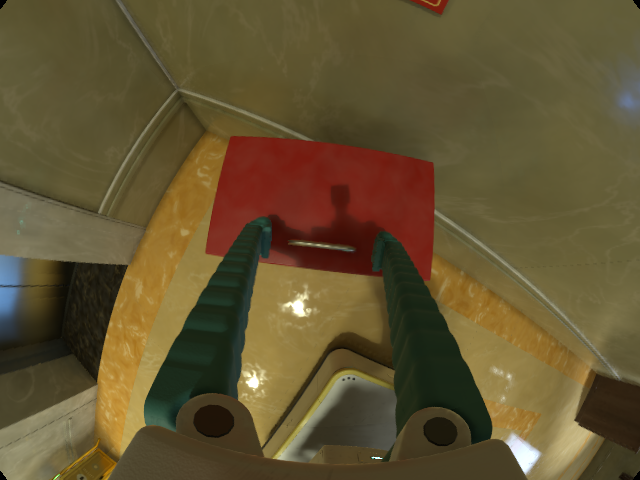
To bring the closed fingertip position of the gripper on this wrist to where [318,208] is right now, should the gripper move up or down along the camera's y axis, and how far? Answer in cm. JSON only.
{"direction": "up", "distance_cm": 5.0}

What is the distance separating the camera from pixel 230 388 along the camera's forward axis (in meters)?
0.062

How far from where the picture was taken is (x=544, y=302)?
611 millimetres

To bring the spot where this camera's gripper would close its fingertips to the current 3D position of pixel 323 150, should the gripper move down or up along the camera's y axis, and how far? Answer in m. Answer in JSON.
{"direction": "up", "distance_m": 0.146}

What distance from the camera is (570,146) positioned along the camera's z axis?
0.176 metres

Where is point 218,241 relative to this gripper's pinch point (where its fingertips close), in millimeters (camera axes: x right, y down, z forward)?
(-158, -1, 37)

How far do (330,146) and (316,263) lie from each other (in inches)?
7.36

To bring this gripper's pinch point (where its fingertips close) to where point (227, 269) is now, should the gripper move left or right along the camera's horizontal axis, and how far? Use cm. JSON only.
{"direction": "left", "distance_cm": 5.9}

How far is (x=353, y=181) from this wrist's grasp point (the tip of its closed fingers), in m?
0.118

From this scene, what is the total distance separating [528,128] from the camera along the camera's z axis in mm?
213

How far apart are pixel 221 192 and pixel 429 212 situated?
13.16 inches

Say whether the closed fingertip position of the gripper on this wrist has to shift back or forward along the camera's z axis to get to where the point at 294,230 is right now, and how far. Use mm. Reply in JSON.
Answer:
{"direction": "forward", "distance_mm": 42}

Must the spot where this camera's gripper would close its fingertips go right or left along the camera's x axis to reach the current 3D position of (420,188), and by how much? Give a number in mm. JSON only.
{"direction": "right", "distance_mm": 161}

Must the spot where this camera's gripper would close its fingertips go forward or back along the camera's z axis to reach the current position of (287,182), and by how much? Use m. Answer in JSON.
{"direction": "forward", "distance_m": 0.050}

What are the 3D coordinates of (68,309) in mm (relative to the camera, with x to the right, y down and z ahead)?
(-1508, 417, 800)

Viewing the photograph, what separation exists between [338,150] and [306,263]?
18.5 centimetres

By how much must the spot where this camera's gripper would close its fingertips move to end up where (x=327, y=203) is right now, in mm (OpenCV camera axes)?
(8, -58, 48)

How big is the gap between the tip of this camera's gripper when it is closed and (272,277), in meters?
0.613

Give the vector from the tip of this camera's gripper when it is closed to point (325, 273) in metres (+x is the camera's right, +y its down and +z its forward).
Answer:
(0.017, 0.122, 0.576)

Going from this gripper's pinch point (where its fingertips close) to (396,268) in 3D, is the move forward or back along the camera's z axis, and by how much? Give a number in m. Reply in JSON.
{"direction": "back", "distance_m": 0.123}
